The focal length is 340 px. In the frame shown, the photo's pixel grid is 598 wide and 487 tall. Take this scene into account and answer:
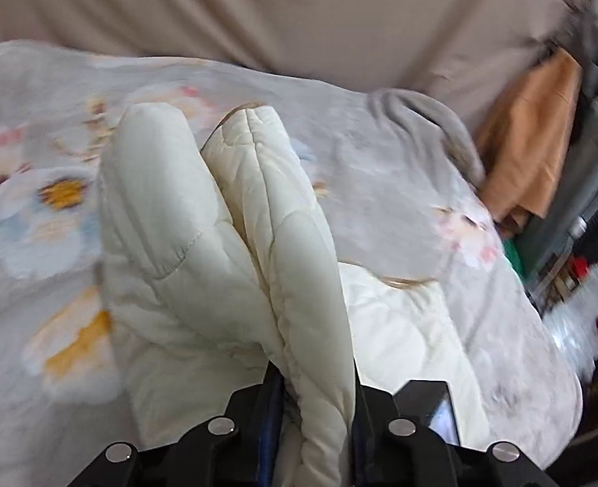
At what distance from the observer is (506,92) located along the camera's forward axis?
736 millimetres

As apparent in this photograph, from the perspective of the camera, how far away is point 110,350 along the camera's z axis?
284 millimetres

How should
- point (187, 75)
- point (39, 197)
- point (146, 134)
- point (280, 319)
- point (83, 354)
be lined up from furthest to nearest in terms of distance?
point (187, 75)
point (39, 197)
point (83, 354)
point (146, 134)
point (280, 319)

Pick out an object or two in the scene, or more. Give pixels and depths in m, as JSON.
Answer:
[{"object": "orange cloth", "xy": [528, 145], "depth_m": 0.702}, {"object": "cream quilted garment", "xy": [223, 245], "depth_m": 0.112}]

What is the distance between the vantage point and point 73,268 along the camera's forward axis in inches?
12.59

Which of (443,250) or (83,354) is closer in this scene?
(83,354)

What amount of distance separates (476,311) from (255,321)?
0.522 metres

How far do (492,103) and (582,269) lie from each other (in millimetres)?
1862

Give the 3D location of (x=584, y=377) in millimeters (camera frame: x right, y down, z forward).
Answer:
(1897, 843, 1544)

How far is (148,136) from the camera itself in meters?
0.122

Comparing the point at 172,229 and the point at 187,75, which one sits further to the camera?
the point at 187,75

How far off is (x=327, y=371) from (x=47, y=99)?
2.083ft

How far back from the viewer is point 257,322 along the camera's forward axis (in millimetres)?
105

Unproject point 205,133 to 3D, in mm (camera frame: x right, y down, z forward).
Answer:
(-152, -179, 523)

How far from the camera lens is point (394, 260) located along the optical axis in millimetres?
520

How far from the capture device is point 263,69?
27.31 inches

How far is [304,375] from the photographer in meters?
0.093
